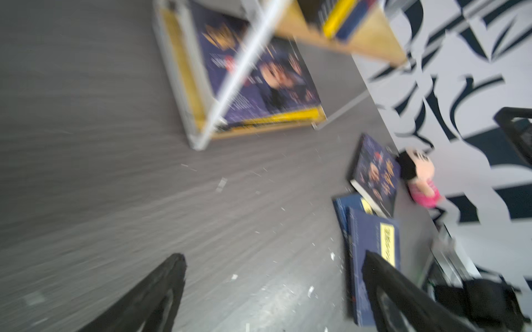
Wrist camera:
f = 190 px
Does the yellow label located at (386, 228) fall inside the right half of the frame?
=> Yes.
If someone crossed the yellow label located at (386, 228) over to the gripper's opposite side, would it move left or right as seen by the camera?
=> Left.
